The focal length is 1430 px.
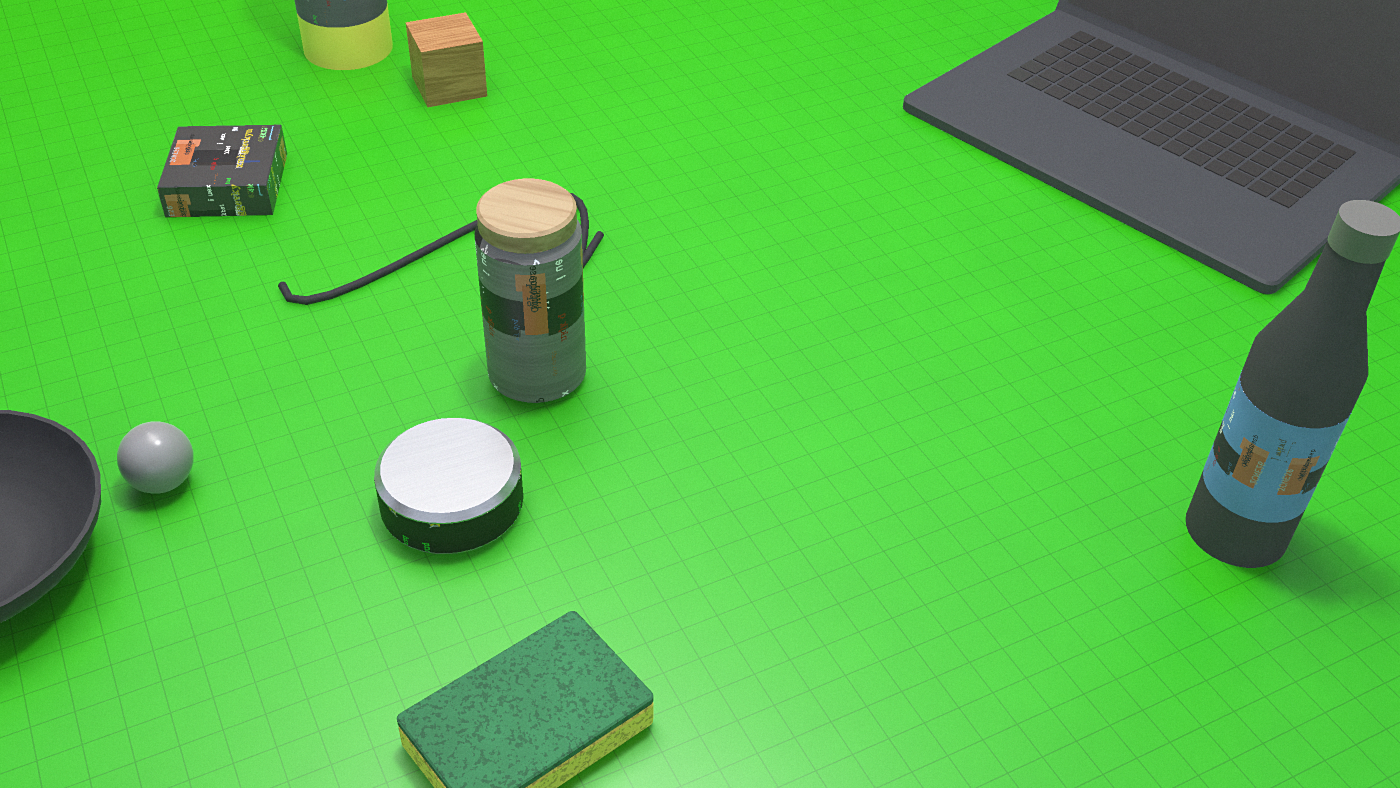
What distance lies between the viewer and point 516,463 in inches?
32.89

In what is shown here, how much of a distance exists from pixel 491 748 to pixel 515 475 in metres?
0.179

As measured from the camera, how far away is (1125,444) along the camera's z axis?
0.910 metres

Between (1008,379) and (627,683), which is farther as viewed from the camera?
(1008,379)

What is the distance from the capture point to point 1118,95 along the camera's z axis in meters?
1.195

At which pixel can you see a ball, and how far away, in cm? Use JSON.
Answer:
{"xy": [155, 457], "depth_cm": 82.7}

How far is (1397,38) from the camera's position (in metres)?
1.122

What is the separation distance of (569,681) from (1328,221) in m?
0.696

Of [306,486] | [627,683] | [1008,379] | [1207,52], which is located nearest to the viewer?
[627,683]

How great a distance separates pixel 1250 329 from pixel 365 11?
74.3 centimetres

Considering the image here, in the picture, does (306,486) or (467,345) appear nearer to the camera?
(306,486)

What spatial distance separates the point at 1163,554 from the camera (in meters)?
0.843

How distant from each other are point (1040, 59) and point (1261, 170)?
0.717ft

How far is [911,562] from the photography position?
0.833 m

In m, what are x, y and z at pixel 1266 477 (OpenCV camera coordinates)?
(0.313, 0.046, 0.788)

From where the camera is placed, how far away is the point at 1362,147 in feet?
3.772

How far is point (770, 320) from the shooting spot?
98.9 cm

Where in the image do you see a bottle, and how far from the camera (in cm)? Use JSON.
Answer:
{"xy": [1293, 398], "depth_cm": 74.9}

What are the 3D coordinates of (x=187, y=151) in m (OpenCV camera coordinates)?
(-0.384, -0.182, 1.069)
